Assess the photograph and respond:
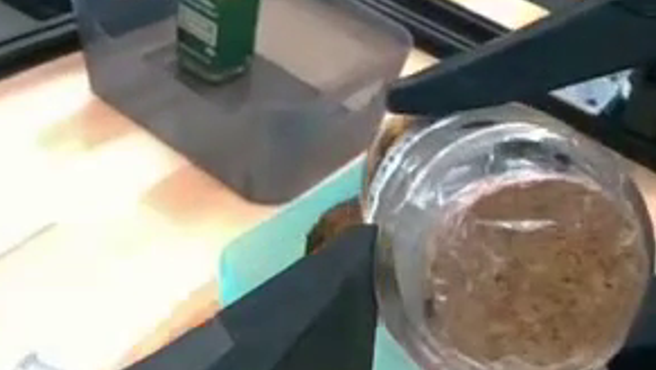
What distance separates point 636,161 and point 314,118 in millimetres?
277

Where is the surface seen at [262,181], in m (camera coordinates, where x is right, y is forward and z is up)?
(-0.037, 0.453, 0.003)

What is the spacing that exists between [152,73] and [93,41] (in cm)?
5.3

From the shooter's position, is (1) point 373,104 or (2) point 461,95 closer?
(2) point 461,95

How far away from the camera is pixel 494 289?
0.093 metres

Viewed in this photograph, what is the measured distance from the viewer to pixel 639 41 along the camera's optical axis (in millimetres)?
101

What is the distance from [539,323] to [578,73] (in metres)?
0.038

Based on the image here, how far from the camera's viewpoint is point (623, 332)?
9.3cm

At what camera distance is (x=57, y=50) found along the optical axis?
0.545 metres

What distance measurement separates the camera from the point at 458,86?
108 millimetres

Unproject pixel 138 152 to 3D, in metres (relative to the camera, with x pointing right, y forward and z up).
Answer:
(-0.115, 0.487, 0.022)

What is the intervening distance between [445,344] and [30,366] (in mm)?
313

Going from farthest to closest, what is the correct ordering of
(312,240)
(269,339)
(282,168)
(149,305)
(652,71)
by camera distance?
(652,71)
(282,168)
(149,305)
(312,240)
(269,339)

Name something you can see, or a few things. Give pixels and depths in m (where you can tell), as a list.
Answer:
- dark grey bin (300,118): 0.422 m
- clear shaker (512,222)

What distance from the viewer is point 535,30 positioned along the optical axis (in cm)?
10.5

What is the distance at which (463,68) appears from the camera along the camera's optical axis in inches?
4.24

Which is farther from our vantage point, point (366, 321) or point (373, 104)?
point (373, 104)

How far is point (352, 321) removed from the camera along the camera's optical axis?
91mm
